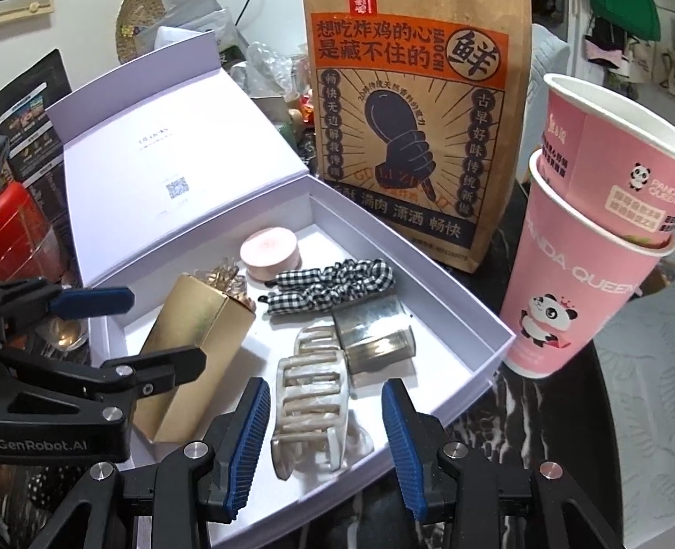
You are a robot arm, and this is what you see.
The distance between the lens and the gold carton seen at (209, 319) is 177mm.
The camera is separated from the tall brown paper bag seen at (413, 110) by 207mm.
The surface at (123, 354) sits 227mm from the camera.
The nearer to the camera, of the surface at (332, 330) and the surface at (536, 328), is the surface at (536, 328).
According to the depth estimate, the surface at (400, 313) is 199mm from the camera.
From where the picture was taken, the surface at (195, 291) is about 186mm away.
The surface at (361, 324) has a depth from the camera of 199mm.
